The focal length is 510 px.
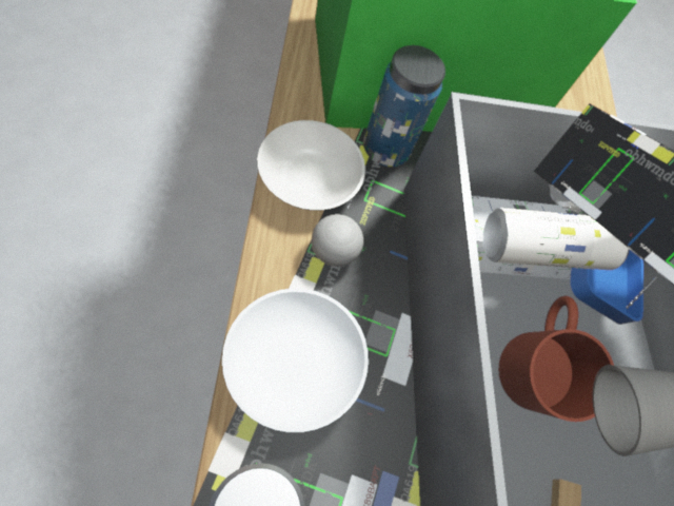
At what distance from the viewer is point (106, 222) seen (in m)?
1.29

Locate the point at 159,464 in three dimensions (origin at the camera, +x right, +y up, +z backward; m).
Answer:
(-0.369, -0.440, -1.076)

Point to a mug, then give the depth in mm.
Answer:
(554, 367), 535 mm

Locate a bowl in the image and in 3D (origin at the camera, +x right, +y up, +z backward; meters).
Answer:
(295, 359), at (-0.042, -0.108, -0.514)

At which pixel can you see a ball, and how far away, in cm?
(337,240), 52.5 cm

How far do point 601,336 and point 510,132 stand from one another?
10.52 inches

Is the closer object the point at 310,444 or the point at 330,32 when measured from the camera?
the point at 310,444

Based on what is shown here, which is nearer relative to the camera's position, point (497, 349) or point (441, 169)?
point (441, 169)

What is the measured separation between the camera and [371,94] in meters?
0.61

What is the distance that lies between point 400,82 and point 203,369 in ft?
2.85

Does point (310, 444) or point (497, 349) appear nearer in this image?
point (310, 444)

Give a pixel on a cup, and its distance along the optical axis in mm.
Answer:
(660, 409), 387 mm

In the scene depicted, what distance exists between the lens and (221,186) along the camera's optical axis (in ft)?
4.56

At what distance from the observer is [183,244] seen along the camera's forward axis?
1.30m

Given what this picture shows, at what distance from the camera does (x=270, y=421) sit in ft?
1.52

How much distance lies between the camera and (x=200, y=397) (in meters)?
1.15

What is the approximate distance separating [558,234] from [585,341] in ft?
0.36

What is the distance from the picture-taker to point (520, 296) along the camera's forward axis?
58.8 cm

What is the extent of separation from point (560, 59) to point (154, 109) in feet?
3.91

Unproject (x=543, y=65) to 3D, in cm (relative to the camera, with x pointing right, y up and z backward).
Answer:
(24.5, 22.1, -58.7)

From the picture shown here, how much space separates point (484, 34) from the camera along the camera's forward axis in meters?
0.54
